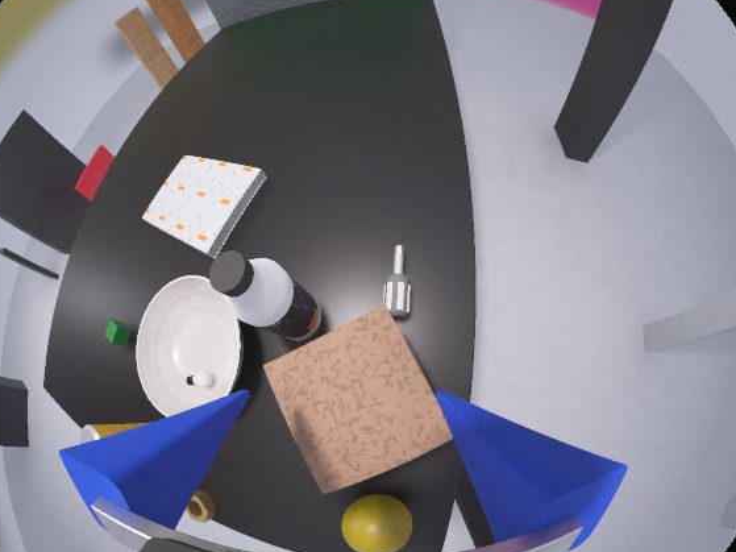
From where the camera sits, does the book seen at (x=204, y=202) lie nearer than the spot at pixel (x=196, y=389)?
no
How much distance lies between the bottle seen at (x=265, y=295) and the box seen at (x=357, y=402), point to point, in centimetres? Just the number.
10.1
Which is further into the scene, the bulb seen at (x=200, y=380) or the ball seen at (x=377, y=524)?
bulb
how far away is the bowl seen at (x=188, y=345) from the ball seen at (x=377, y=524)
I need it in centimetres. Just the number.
30.0
